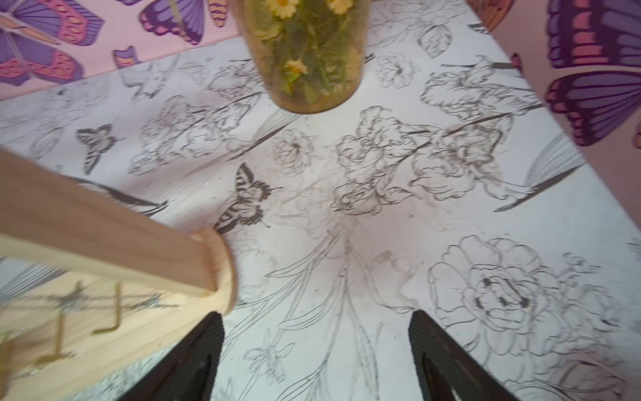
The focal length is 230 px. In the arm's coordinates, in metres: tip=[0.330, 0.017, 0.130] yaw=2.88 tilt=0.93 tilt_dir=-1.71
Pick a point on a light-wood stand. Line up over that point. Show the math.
Light-wood stand: at (63, 227)
Spot straight below the gripper: (337, 321)
Gap right in the image ≈ -0.115 m
Gap up in the image ≈ 0.036 m
Image right, in the arm's axes = (cos(yaw), sin(yaw)) = (cos(2.88), sin(2.88)) = (-0.966, 0.259)
Image up, in the arm's axes = (-sin(yaw), cos(yaw)) = (-0.259, -0.966)
Move = gap right * image right + gap up * image up = -0.115 * (-0.966, 0.259) + 0.036 * (-0.259, -0.966) = (0.102, -0.065) m
Goal = tip + move = (0.330, 0.017) + (0.102, -0.065) = (0.432, -0.048) m
Distance to move = sqrt(0.102^2 + (-0.065)^2) = 0.121 m
Lined up already (within 0.02 m)? 0.121 >= 0.02, so no
